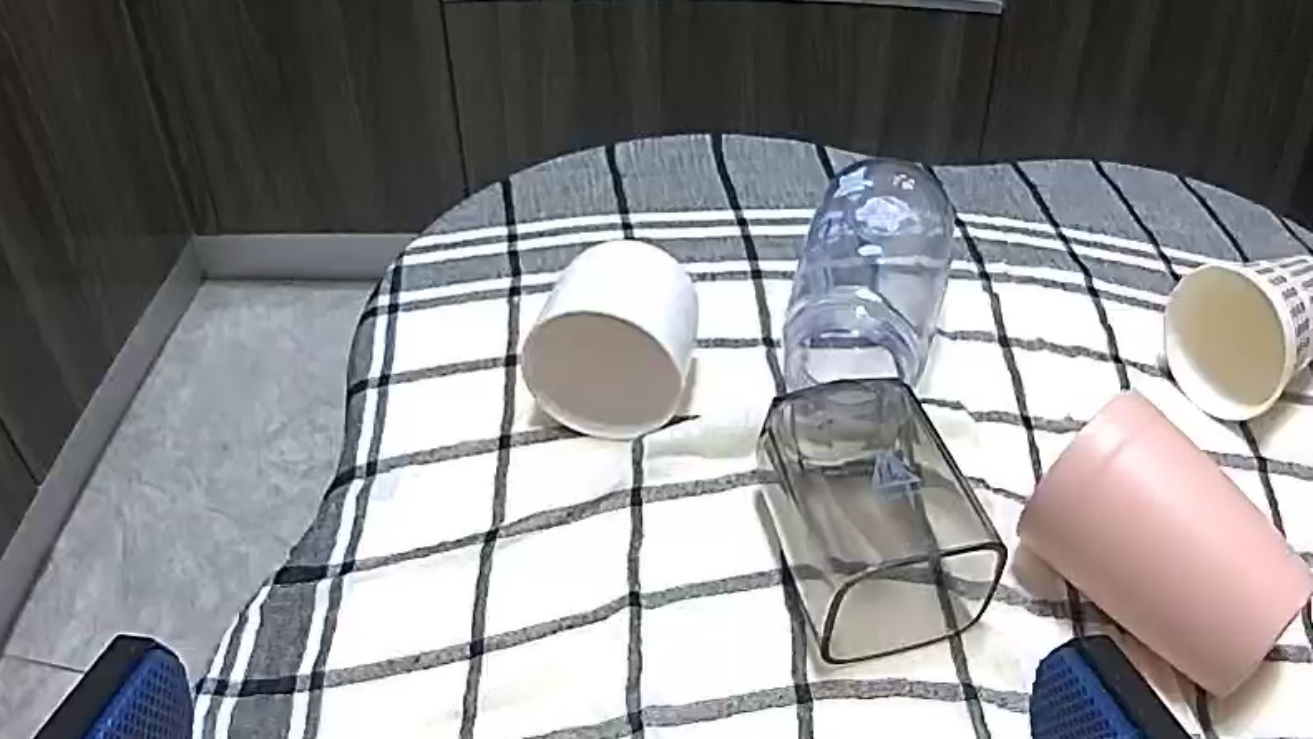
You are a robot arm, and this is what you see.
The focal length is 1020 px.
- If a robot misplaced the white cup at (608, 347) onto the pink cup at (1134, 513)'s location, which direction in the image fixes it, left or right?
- left
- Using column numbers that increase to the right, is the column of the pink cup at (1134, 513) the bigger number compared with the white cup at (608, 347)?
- yes
